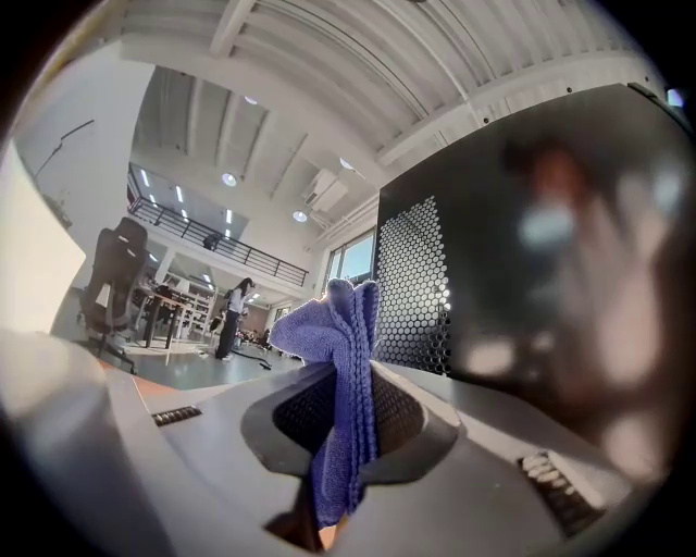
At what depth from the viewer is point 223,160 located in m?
4.370

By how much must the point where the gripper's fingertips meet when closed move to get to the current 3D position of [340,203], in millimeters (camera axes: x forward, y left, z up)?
(5510, 448, 2856)

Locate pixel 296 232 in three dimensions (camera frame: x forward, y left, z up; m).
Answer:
(6.800, 2.498, 2.141)

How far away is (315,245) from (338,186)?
3072 mm

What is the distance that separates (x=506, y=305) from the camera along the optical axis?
0.208 ft

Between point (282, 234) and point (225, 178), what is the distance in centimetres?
300.6

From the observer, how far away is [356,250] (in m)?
5.810

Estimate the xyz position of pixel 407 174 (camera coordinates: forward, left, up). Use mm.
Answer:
(161, -61, 120)

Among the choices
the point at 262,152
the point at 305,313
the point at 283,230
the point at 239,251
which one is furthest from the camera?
the point at 283,230

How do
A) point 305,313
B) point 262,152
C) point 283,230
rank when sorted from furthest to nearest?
point 283,230 → point 262,152 → point 305,313

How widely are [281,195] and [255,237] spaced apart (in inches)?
79.57

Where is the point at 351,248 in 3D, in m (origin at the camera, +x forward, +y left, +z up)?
(6.092, 0.062, 1.227)

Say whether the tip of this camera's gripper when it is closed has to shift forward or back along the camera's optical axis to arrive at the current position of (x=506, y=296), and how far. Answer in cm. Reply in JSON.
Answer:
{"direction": "back", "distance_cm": 4.2}

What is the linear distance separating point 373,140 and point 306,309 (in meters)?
1.970

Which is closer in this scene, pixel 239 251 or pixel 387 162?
pixel 387 162

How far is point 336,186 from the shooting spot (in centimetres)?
468.5

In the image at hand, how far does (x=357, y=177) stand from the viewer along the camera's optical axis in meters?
4.554

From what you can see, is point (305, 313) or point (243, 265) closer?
point (305, 313)

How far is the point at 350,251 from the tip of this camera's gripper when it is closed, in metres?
6.037

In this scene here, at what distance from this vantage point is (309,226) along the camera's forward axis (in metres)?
7.114

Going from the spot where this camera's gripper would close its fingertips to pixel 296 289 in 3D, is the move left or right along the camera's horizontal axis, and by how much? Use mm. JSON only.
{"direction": "left", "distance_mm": 2402}

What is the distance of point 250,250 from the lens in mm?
5560

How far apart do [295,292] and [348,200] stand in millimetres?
4189

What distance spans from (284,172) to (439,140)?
18.255ft

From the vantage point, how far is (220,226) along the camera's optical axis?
208.21 inches

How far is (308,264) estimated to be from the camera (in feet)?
24.027
